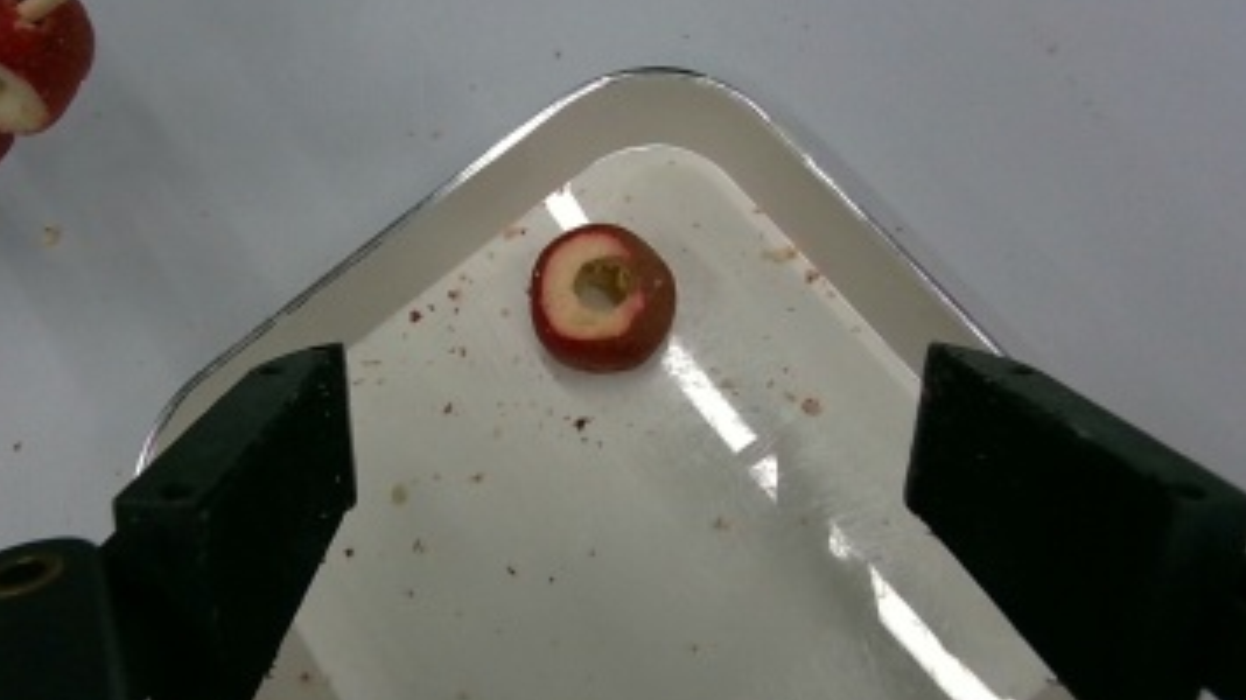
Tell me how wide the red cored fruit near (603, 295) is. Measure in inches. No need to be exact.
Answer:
Just about 1 inch.
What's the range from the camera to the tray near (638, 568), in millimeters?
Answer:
147 millimeters, roughly.
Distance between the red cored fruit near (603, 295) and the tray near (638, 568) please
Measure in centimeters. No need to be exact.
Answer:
Straight line: 5 centimeters.
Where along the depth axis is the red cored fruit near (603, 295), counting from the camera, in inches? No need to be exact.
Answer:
Roughly 6 inches.
